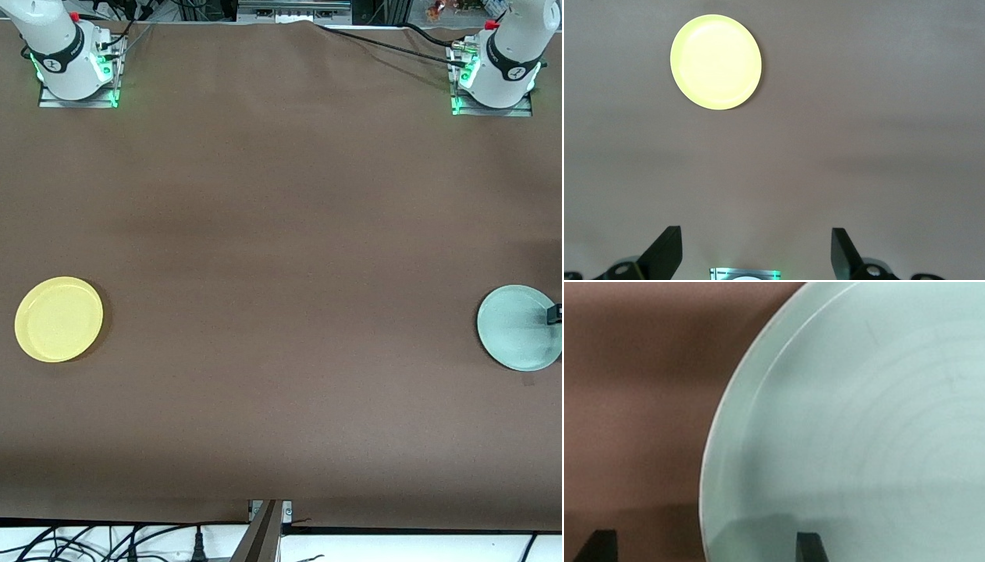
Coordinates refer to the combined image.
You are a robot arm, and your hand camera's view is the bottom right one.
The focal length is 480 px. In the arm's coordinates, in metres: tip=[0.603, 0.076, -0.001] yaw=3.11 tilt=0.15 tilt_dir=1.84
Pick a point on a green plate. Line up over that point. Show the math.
Green plate: at (944, 443)
Going straight down, the gripper lands at: (705, 555)
Error right in the image ≈ 0.082 m
Error up in the image ≈ 0.036 m
Image right, in the arm's axes = (cos(yaw), sin(yaw)) = (cos(3.11), sin(3.11)) = (-1.000, 0.032)
Image up, in the arm's axes = (-sin(yaw), cos(yaw)) = (-0.032, -1.000)
Move = error right · image right + error up · image up = 0.082 · (-1.000, 0.032) + 0.036 · (-0.032, -1.000) = (-0.083, -0.033) m
New position = tip + move = (0.603, 0.076) + (-0.083, -0.033) = (0.520, 0.043) m
Distance to move = √((-0.083)² + (-0.033)²) = 0.089 m
Lined up to begin with (within 0.02 m)? 0.089 ≥ 0.02, so no
